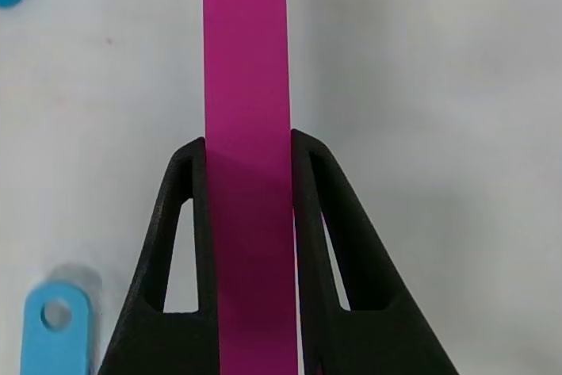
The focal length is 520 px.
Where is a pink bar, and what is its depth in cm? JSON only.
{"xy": [246, 81], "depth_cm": 12.7}
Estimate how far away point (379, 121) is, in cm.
16.3
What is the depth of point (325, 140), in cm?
16.3
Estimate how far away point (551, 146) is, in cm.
15.8
